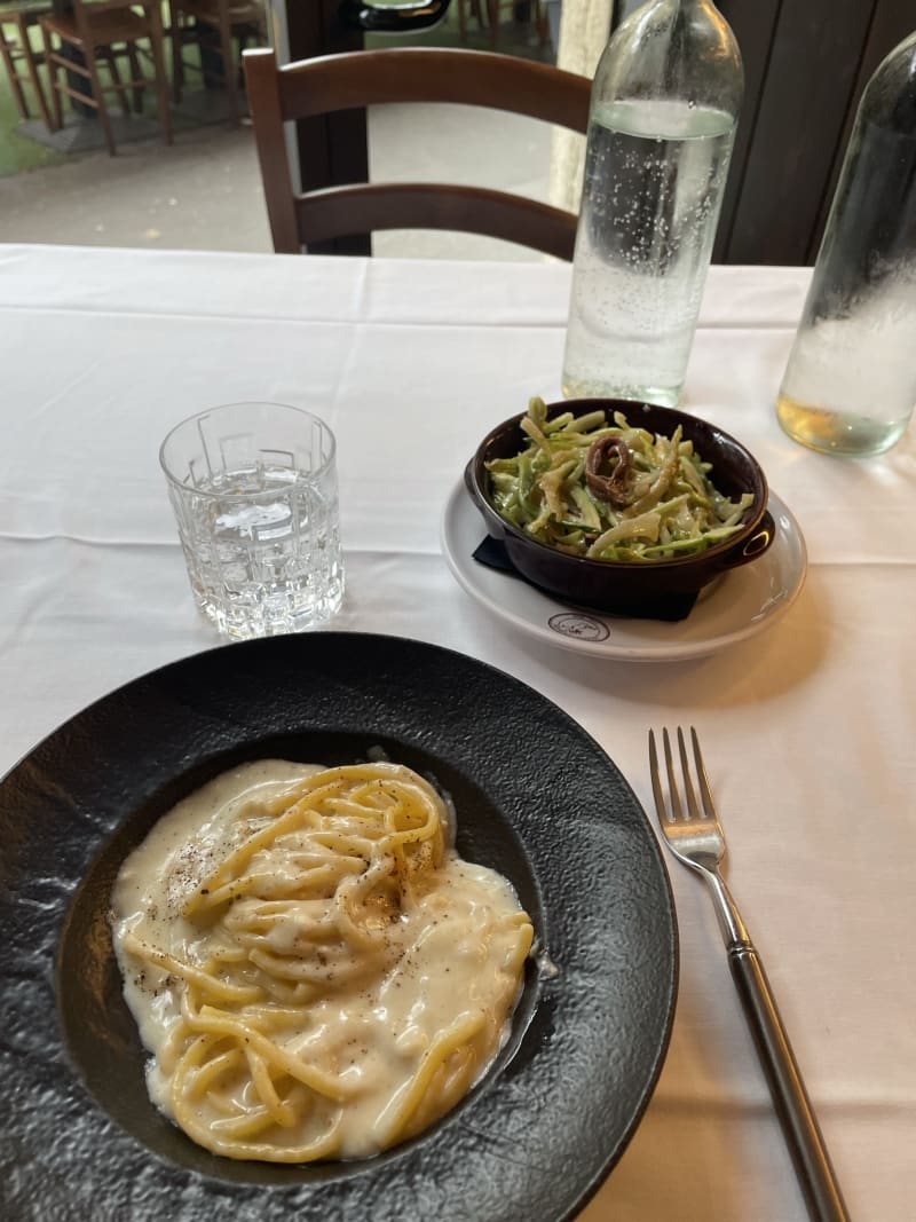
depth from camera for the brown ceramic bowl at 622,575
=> Around 63.4 centimetres.
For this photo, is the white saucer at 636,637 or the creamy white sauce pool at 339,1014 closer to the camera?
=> The creamy white sauce pool sits closer.
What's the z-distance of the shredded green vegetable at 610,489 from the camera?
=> Close to 68.2 centimetres.
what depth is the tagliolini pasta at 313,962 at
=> About 52.9 centimetres.
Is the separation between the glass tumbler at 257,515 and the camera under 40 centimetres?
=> No
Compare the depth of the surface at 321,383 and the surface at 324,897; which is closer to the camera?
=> Should be the surface at 324,897.
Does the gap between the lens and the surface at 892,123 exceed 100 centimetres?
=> No
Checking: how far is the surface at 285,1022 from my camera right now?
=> 52.0 centimetres or so.
